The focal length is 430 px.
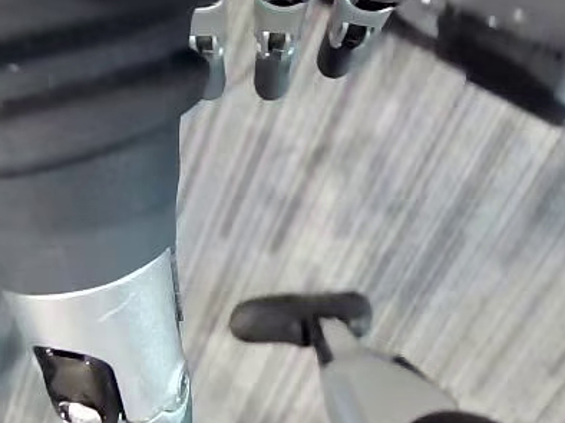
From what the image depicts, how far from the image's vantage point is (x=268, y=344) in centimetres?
61.3

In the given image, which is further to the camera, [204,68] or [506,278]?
[506,278]

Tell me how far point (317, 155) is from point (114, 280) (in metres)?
0.50

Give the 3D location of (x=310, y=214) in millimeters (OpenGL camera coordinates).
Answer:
(33, -3, -563)

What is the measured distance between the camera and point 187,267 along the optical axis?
1.910ft

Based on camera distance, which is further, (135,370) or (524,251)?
(524,251)

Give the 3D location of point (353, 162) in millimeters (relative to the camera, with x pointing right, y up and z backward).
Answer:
(84, 61, -547)

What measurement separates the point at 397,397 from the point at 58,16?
0.41 metres

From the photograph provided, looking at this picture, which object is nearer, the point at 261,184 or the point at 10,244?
the point at 10,244

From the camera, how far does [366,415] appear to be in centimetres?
37.9

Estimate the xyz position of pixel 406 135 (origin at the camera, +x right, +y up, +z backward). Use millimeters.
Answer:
(144, 91, -540)

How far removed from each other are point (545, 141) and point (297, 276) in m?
0.33

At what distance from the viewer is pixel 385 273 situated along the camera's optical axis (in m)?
0.58

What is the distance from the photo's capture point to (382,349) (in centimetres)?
61.6

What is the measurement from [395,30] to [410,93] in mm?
73

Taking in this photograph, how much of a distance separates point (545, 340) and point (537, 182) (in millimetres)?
207

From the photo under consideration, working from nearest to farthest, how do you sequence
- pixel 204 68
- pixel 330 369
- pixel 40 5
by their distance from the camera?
1. pixel 40 5
2. pixel 204 68
3. pixel 330 369

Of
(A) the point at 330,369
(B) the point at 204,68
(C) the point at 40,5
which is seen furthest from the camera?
(A) the point at 330,369

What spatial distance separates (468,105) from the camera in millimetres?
532

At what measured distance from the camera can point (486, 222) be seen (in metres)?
0.57

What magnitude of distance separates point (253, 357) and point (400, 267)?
0.23m

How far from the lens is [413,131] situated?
1.768ft

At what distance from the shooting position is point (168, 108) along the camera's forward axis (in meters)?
0.06
